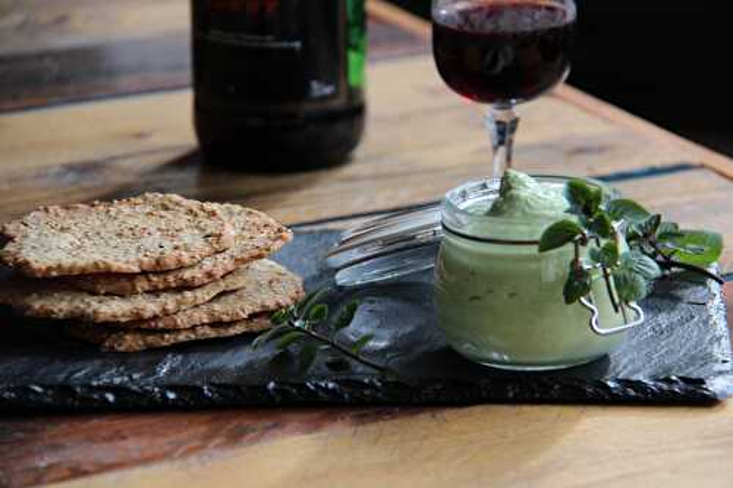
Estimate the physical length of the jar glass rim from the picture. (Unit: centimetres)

7.7

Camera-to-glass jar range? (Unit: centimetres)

86.8

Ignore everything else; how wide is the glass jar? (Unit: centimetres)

8.6

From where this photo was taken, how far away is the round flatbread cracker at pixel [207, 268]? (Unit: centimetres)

91.7

